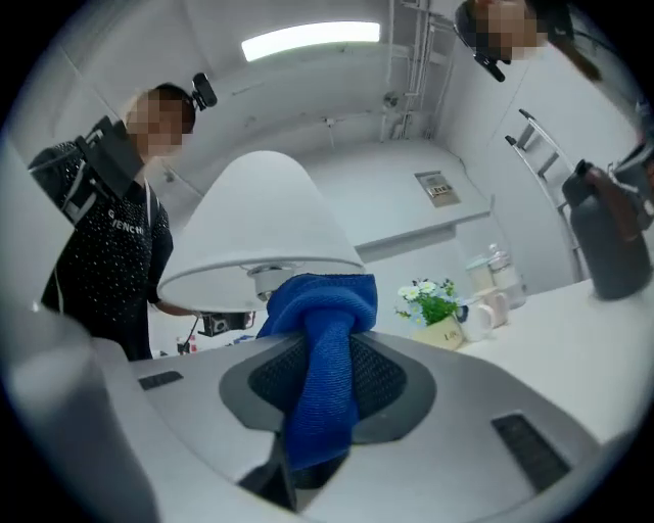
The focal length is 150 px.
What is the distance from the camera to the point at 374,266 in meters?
1.57

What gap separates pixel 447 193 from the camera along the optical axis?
5.183 ft

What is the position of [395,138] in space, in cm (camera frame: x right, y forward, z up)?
(104.2, 196.0, 186.3)

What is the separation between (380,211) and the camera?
1.60m

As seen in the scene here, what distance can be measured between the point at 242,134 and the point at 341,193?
165.9 centimetres

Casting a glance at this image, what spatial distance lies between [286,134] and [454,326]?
250.0 cm

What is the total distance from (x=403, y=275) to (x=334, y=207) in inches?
40.85

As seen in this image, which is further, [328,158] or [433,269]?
[328,158]

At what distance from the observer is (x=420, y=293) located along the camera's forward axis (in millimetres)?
303

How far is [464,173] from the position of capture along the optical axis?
162.3 centimetres

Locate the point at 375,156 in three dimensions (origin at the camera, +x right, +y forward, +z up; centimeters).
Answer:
(64.1, 188.2, 139.7)

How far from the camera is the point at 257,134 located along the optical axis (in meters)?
1.70

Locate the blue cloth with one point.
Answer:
(324, 352)

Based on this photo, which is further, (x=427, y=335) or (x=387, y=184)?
(x=387, y=184)

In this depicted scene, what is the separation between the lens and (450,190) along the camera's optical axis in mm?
1586

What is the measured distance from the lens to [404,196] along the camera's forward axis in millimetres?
1623

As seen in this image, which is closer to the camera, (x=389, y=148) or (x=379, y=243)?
(x=379, y=243)

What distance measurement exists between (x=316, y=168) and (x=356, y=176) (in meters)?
0.57
